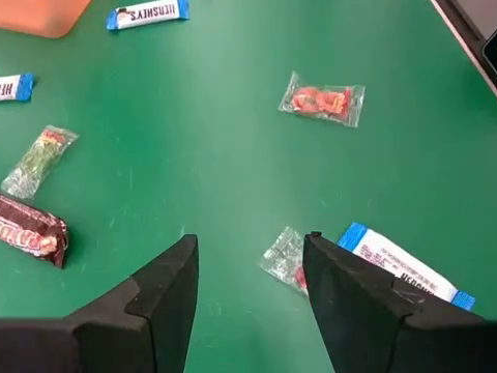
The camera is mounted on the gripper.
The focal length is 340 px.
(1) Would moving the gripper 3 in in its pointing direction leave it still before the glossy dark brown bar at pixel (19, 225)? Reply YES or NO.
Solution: YES
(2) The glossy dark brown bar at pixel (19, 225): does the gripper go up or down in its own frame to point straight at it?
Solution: down
